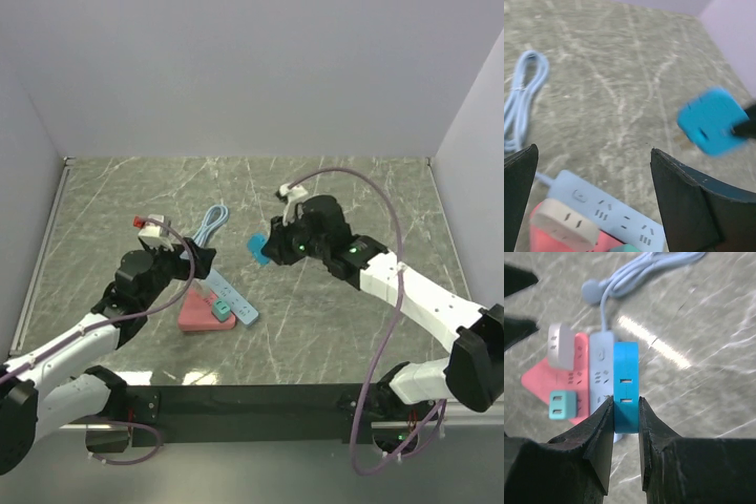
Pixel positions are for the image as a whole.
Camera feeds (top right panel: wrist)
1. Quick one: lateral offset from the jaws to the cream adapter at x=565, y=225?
For the cream adapter at x=565, y=225: 2.7 cm left.
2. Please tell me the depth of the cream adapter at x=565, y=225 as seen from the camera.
18.3 cm.
